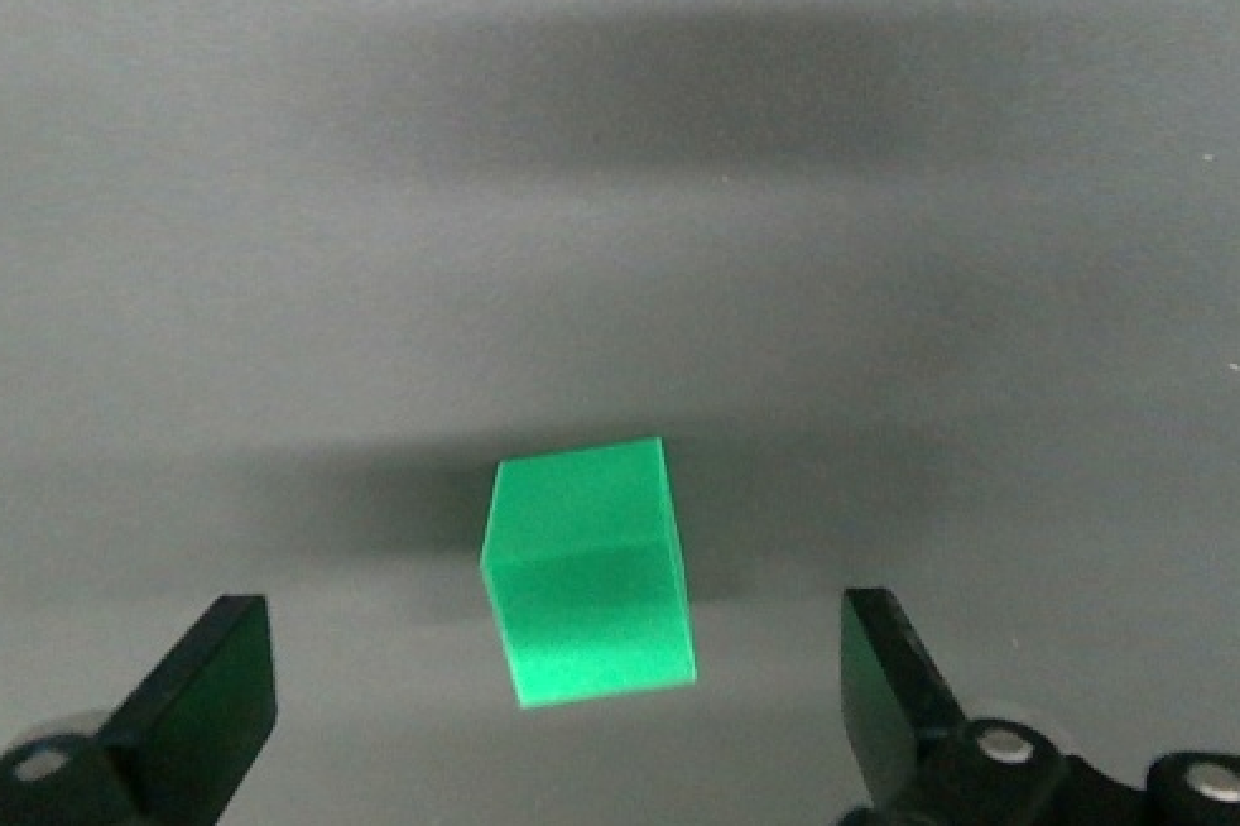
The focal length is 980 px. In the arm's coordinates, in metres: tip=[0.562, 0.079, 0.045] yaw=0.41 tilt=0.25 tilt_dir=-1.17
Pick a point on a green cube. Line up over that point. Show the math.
Green cube: pixel (592, 572)
Spot straight below the gripper: (564, 601)
Offset right in the picture ~ 0.005 m
Offset up in the picture ~ 0.007 m
Picture right, in the arm's axes = (cos(yaw), sin(yaw)) = (cos(0.41), sin(0.41)) = (0.917, 0.399)
Picture up, in the arm's axes = (-sin(yaw), cos(yaw)) = (-0.399, 0.917)
Move = offset right * picture right + offset up * picture up = 0.005 * (0.917, 0.399) + 0.007 * (-0.399, 0.917) = (0.002, 0.008) m
Goal = tip + move = (0.562, 0.079) + (0.002, 0.008) = (0.564, 0.087) m
Length of the move = sqrt(0.002**2 + 0.008**2) = 0.008 m
Lined up before the move (within 0.02 m)? 0.008 < 0.02, so yes
